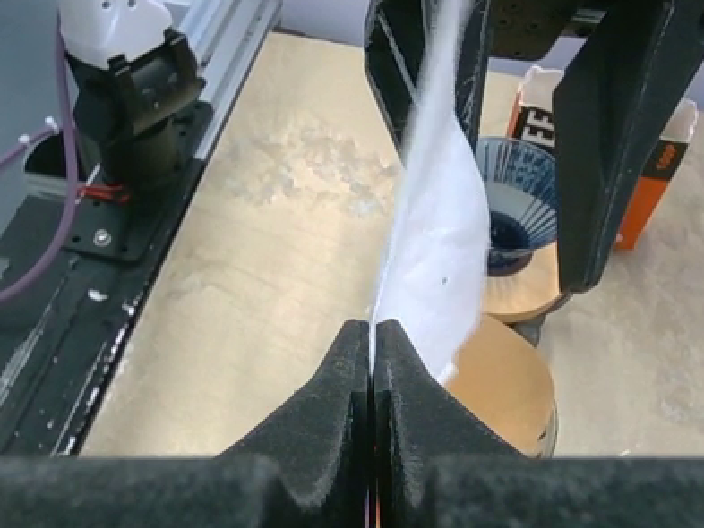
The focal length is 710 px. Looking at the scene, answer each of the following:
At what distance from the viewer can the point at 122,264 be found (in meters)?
0.572

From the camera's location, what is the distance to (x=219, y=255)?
0.593 metres

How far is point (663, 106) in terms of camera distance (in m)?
0.177

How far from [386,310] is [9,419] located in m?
0.431

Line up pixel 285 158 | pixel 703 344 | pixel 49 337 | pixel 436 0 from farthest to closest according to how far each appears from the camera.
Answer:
pixel 285 158, pixel 703 344, pixel 49 337, pixel 436 0

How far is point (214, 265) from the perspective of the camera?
0.586m

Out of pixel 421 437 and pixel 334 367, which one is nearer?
pixel 421 437

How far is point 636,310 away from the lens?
0.585m

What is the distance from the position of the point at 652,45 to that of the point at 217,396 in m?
0.414

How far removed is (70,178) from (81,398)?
159 millimetres

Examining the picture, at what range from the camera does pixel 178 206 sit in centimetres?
61.3

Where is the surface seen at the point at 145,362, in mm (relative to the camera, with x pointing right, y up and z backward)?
(-153, -73, -528)

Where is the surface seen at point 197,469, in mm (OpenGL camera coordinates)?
(-7, -10, -34)

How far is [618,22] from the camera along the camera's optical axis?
0.187 meters

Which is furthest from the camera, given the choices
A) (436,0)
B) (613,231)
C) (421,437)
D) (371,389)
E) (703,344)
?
(703,344)

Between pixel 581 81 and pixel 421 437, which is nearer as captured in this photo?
pixel 421 437

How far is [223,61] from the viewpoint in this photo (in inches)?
29.15

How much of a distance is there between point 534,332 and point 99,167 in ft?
1.264

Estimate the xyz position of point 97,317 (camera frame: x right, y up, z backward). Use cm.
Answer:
(-19.4, -4.1, -54.4)

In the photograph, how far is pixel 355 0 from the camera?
0.797m

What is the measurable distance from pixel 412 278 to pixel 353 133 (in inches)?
21.96

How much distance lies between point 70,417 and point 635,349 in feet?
1.417
